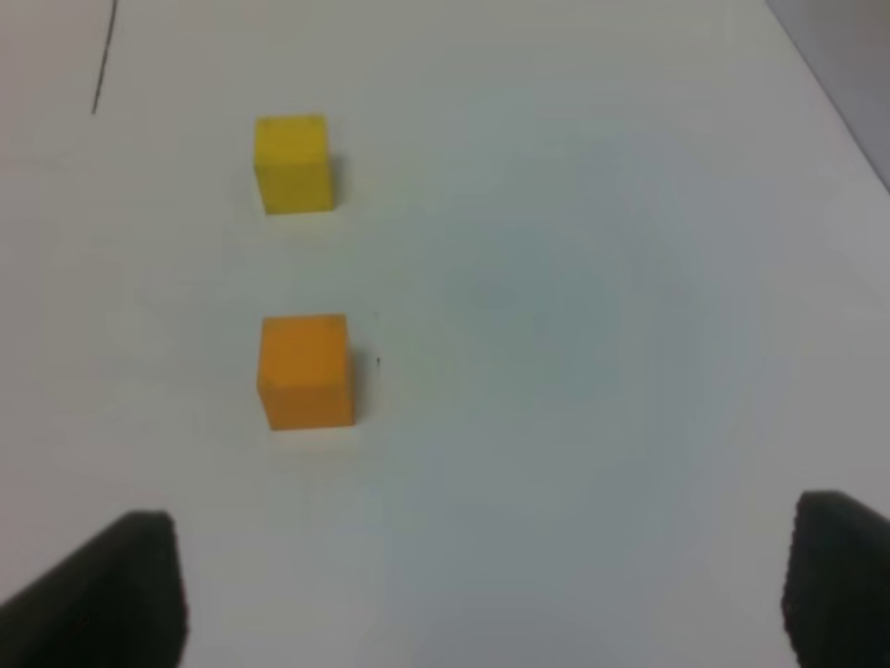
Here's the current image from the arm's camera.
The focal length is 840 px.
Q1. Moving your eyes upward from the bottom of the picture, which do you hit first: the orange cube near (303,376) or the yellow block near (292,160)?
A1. the orange cube

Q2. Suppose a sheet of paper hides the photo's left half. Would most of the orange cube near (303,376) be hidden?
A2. yes

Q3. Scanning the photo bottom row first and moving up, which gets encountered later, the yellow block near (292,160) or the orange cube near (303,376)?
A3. the yellow block

